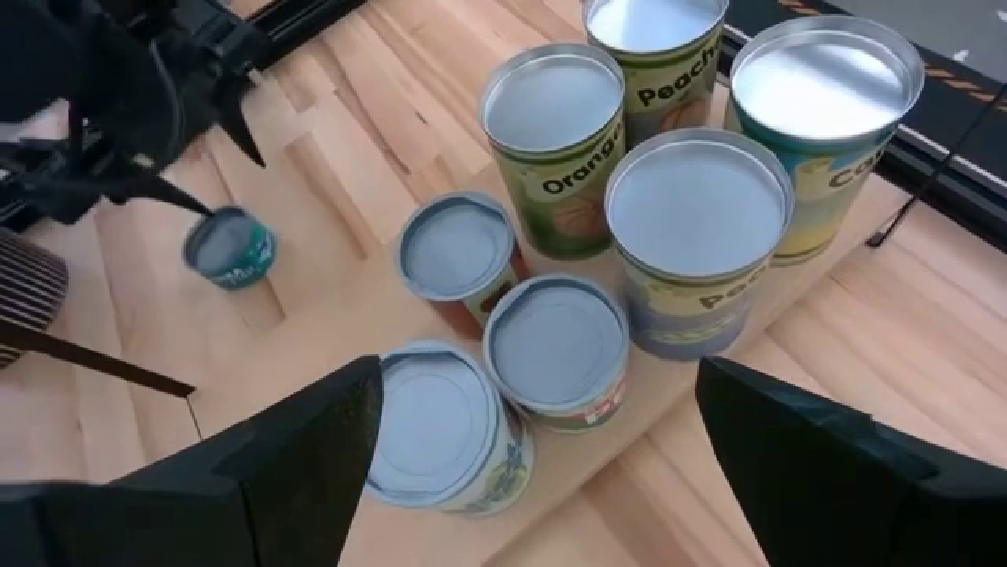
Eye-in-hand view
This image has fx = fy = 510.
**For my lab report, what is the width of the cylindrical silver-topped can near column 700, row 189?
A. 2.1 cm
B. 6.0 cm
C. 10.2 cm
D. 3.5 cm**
B.

